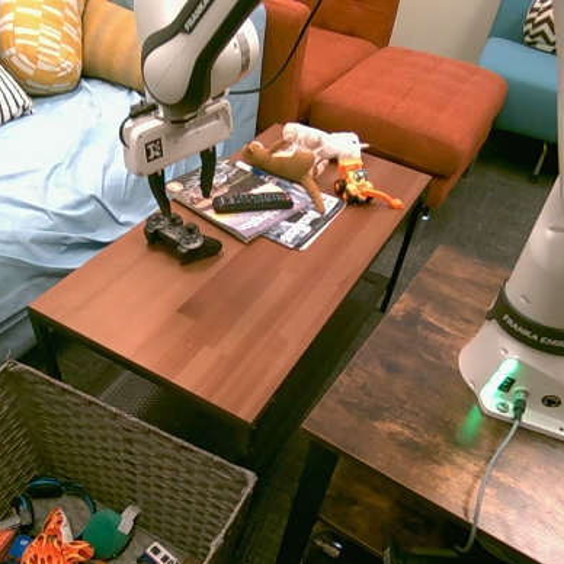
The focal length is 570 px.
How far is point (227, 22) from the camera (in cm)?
62.7
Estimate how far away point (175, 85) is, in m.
0.692
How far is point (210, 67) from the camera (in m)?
0.675
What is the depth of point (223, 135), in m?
0.949
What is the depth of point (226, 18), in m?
0.626
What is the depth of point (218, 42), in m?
0.647
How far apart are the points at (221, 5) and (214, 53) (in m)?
0.051
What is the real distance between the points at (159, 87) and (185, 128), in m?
0.189
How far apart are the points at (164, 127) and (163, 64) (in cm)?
17.8
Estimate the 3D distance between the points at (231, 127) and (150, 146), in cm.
16.1
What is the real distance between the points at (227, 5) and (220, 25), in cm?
2.3
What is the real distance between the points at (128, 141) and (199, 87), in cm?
19.3
